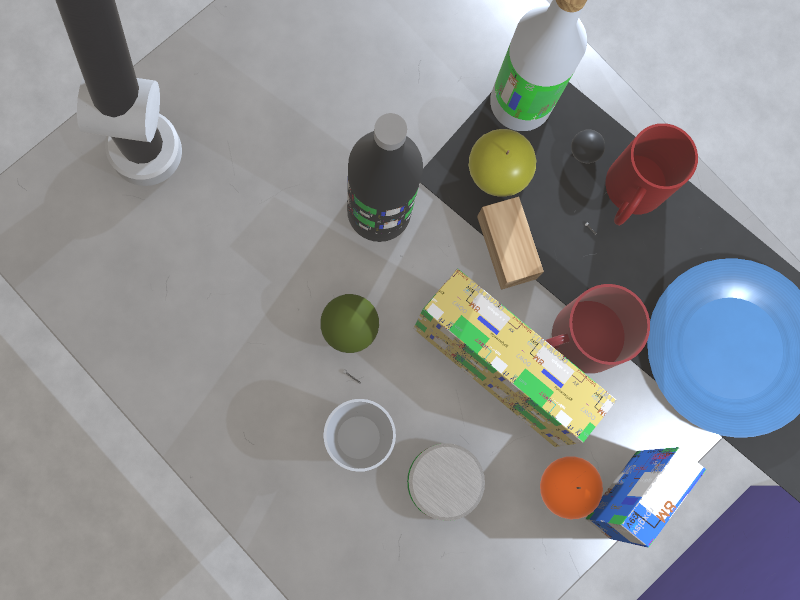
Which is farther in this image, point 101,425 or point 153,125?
point 101,425

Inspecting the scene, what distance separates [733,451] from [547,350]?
117.9 centimetres

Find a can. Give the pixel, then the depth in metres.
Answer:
[446,482], 1.187 metres

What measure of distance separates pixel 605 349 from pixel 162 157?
1.829 feet

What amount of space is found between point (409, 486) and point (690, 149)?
48.6 centimetres

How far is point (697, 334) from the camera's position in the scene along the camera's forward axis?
1258mm

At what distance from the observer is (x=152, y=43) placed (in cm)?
220.8

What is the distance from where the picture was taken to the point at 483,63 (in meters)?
1.307

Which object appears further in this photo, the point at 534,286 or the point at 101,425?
the point at 101,425

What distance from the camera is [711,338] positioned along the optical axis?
125.9cm

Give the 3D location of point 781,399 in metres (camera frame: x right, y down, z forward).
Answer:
(0.442, 0.115, 1.244)

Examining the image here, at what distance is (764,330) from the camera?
1264 millimetres

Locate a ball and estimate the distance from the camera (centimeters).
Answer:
[349, 323], 117.8 centimeters

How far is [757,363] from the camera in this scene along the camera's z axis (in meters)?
1.257

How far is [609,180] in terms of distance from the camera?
49.92 inches

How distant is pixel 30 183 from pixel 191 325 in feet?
0.831

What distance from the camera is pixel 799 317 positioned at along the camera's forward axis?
4.134 ft

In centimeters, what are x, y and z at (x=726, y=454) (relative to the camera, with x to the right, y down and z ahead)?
(64.9, 30.7, 213.3)

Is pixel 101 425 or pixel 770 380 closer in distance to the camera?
pixel 770 380
